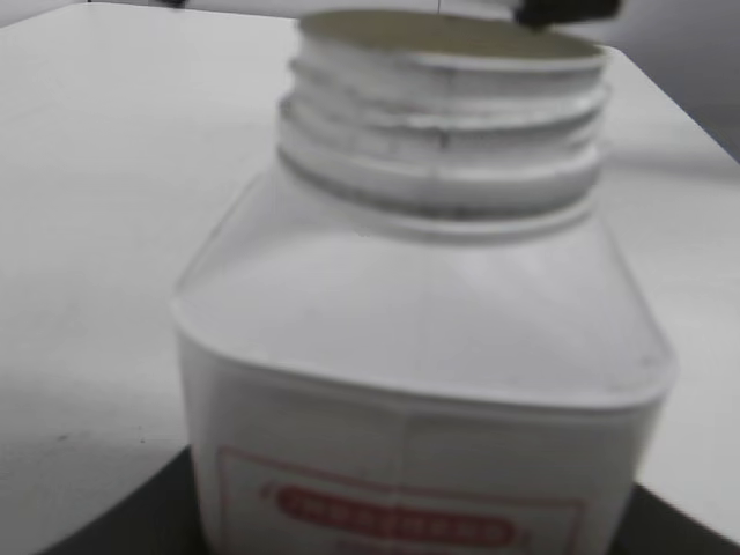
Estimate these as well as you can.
How far from the camera would you say the surface at (x=178, y=197) is?
282 mm or so.
Tell me how far into the scene the surface at (x=100, y=349) sits, measured from the camera.
The depth is 190 mm.
How far is the surface at (x=724, y=485) from me, looking through this camera?
Its depth is about 161 mm.
From the camera, how far is the surface at (x=119, y=375)?
The depth is 181 mm.
How far off is the surface at (x=175, y=187) from the surface at (x=178, y=197)?
Roughly 11 mm.
